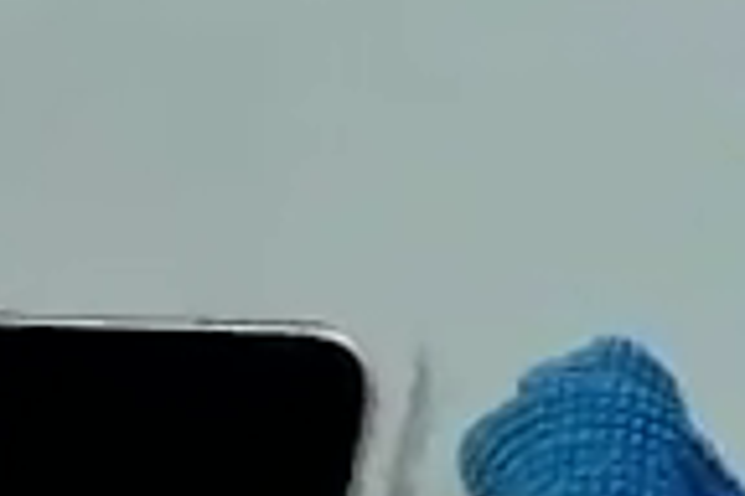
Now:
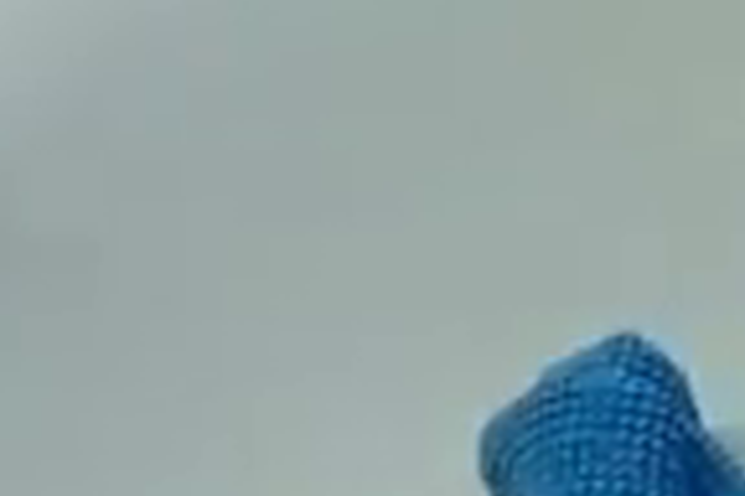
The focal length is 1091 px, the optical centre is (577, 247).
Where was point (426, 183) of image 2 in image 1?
out of view
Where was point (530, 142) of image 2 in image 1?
out of view
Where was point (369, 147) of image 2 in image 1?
out of view
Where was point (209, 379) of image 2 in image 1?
out of view
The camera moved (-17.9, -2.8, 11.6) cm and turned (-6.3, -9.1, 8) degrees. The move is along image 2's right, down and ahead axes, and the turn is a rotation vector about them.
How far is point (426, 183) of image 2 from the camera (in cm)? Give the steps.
Same point in image 1: out of view, so can't triangulate
Depth ≈ 20.1 cm
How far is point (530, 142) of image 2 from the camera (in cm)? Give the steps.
Same point in image 1: out of view, so can't triangulate
Depth ≈ 19.6 cm
